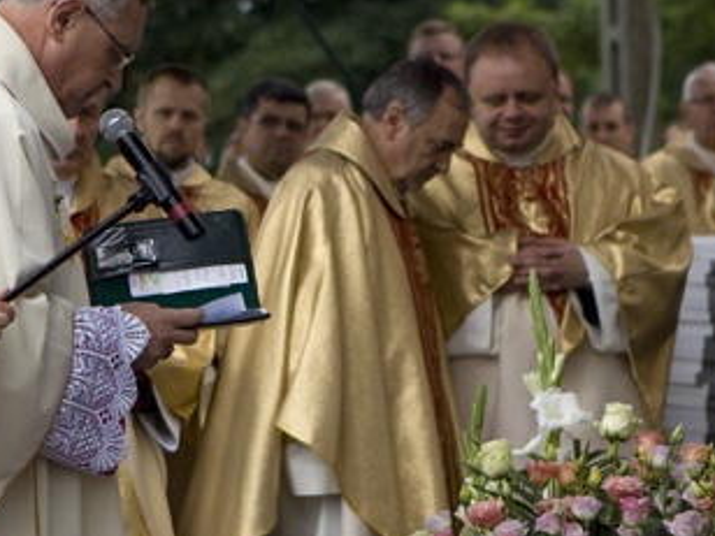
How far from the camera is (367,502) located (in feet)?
20.0

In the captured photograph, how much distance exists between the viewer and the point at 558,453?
4443mm

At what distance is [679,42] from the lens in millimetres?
23171

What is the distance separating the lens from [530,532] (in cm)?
415

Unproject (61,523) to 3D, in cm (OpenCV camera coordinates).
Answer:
(-53, 46, 479)

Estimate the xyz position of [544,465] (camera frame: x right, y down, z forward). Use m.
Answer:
(0.30, 0.31, 4.24)

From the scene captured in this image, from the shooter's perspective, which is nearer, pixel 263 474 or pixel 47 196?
pixel 47 196

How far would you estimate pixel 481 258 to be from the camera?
6.76 meters

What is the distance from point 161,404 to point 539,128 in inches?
59.2

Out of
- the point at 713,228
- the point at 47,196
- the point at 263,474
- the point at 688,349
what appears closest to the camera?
the point at 47,196

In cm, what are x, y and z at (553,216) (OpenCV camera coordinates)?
(51, -13, 698)

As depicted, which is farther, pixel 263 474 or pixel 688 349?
pixel 688 349

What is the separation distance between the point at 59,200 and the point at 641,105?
12.6 m

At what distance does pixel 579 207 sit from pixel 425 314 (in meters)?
0.73

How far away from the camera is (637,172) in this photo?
7157 mm

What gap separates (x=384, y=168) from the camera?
6.40 m

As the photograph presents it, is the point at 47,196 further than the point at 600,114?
No

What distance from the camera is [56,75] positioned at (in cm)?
491

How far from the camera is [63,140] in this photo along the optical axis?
4909mm

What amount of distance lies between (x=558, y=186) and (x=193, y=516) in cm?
146

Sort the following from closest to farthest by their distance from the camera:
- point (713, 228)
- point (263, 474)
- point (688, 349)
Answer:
point (263, 474) → point (688, 349) → point (713, 228)

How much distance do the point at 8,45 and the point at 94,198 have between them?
72.7 inches

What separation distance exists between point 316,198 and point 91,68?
4.62 ft
